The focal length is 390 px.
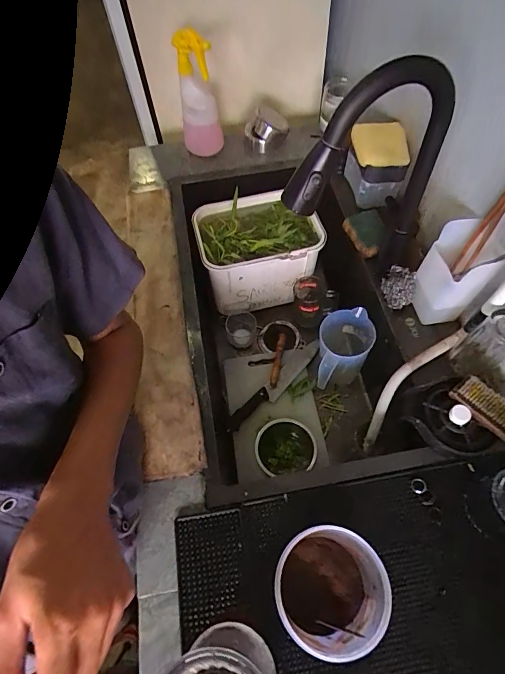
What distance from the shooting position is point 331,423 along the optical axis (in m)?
0.84

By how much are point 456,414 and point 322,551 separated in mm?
291

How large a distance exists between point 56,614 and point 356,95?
1.981ft

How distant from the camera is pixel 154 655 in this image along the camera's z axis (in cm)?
49.6

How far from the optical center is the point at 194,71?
0.83 meters

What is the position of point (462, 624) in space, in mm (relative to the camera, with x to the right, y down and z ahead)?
(271, 369, 501)

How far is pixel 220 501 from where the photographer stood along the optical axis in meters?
0.59

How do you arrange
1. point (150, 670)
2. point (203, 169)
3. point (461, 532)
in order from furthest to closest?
1. point (203, 169)
2. point (461, 532)
3. point (150, 670)

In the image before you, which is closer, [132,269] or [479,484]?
[132,269]

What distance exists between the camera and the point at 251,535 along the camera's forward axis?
55.5 centimetres

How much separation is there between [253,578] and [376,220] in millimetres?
681

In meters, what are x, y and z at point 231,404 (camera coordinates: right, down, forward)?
(-0.047, 0.148, 0.857)

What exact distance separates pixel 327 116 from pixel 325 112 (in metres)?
0.02

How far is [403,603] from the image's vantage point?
1.698 ft

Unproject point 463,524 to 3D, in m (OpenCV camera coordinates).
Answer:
(0.295, 0.262, 0.546)

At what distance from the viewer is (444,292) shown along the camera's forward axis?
63.9 cm

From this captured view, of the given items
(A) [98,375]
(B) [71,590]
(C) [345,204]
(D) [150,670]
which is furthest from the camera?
(C) [345,204]

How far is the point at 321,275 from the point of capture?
0.90 metres

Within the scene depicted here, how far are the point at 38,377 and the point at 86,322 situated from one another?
10.0cm

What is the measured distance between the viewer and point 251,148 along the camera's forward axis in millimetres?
964

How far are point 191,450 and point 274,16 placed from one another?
2.923 feet

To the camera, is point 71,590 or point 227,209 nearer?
point 71,590

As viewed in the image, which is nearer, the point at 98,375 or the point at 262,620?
the point at 98,375
